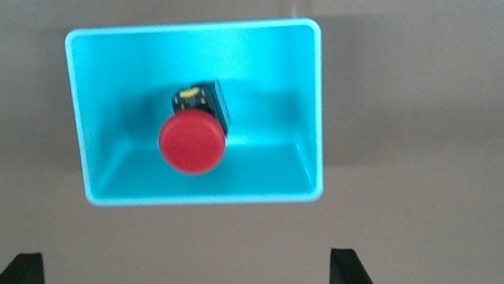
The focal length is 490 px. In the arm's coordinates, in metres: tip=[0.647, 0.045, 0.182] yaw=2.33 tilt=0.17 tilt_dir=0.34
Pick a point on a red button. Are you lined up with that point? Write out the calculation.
Red button: at (193, 145)
Going straight down, the gripper lands at: (216, 140)
Offset right in the image ≈ -0.013 m
Offset up in the image ≈ -0.003 m
Image right, in the arm's axes = (cos(yaw), sin(yaw)) = (cos(2.33), sin(2.33)) = (-0.688, 0.725)
Image up, in the arm's axes = (-sin(yaw), cos(yaw)) = (-0.725, -0.688)
Move = offset right × image right + offset up × image up = -0.013 × (-0.688, 0.725) + (-0.003) × (-0.725, -0.688) = (0.011, -0.007) m
Target = tip + move = (0.647, 0.045) + (0.011, -0.007) = (0.658, 0.038) m
Length of the move = √(0.011² + (-0.007)²) = 0.013 m
Lined up (within 0.02 m)? 0.013 < 0.02, so yes
